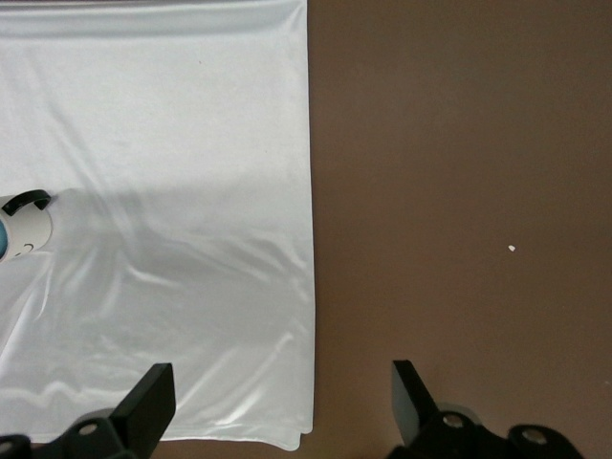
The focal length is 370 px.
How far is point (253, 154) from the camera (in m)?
0.532
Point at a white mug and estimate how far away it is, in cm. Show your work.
Location: (26, 227)
Endpoints: (26, 192), (26, 252)
Apparent size = 252 - 192 = 60 px
Physical size: about 8.8 cm
Depth = focal length * physical size / apparent size = 370 * 8.8 / 60 = 54.3 cm
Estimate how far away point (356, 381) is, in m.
0.617
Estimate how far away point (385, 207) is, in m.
0.546
